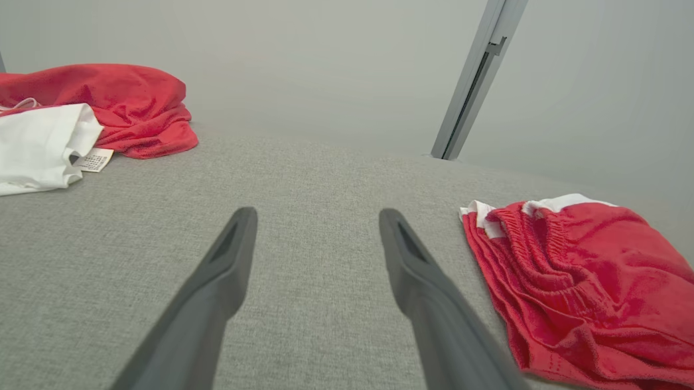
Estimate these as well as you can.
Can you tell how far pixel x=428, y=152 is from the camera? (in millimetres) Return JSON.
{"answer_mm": 750}

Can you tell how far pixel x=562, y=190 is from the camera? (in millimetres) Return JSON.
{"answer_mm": 422}

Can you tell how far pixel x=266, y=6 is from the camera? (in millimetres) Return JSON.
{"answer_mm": 594}

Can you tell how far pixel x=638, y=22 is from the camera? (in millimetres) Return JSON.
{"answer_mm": 605}

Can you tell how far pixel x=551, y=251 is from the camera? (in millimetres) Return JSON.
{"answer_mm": 247}

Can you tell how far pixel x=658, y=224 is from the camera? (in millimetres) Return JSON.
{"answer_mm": 389}

